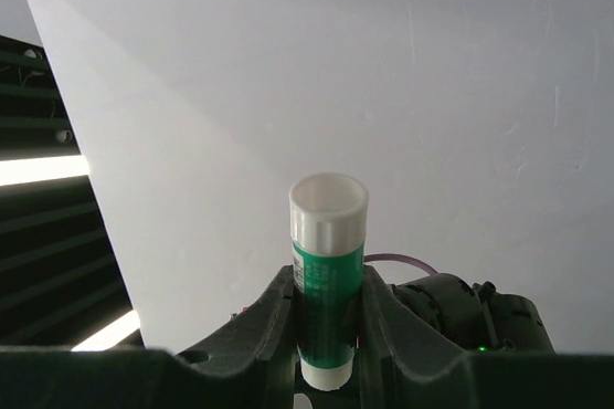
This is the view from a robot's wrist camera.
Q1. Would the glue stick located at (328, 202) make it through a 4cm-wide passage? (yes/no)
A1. Yes

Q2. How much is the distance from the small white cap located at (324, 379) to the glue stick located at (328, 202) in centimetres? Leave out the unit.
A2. 6.2

